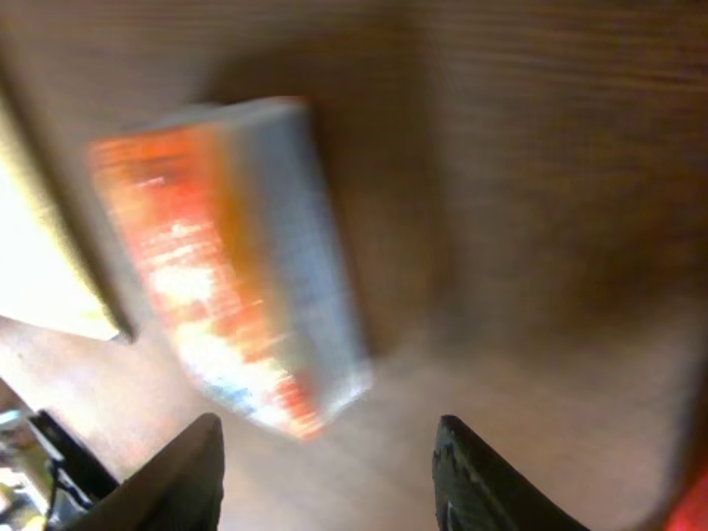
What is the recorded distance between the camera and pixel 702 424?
8.0cm

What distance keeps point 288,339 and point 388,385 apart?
3.6 centimetres

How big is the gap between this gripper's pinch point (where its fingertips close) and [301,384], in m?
0.017

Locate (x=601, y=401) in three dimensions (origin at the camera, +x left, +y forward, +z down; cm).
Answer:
(-4.5, 9.0, 2.5)

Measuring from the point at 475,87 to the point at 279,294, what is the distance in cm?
5.5

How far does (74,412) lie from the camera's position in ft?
1.529

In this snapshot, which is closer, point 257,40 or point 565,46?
point 565,46

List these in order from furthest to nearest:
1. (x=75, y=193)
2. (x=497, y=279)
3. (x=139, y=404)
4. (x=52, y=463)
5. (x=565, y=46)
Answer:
(x=52, y=463)
(x=139, y=404)
(x=75, y=193)
(x=497, y=279)
(x=565, y=46)

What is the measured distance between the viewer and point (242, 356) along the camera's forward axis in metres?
0.104

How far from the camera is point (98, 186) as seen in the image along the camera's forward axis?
18.0cm

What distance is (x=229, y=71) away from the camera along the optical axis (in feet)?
0.348

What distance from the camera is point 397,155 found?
0.297ft

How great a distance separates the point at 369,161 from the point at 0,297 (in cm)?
22.7

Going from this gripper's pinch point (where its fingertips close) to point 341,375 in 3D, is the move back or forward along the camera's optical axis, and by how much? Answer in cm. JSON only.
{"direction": "forward", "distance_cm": 2.5}

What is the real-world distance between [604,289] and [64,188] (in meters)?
0.208

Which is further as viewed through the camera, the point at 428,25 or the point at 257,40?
the point at 257,40

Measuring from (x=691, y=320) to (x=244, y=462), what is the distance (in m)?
0.203

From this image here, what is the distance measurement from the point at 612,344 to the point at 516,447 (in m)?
0.038

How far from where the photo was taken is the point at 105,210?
187mm

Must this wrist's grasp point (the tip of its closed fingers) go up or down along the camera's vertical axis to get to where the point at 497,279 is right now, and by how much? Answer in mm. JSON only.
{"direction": "up", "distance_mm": 32}

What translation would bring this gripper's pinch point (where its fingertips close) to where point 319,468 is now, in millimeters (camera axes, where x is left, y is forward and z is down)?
(7, 83, 41)

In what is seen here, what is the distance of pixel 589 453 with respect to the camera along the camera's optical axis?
9.8 cm

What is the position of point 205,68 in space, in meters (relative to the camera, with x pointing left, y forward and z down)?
(0.035, 0.110, -0.046)

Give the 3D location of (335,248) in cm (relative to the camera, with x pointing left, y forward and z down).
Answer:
(0.5, 11.4, -0.4)

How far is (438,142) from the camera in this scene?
84 mm

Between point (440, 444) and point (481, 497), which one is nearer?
point (481, 497)

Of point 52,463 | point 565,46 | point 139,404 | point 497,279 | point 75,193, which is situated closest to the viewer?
point 565,46
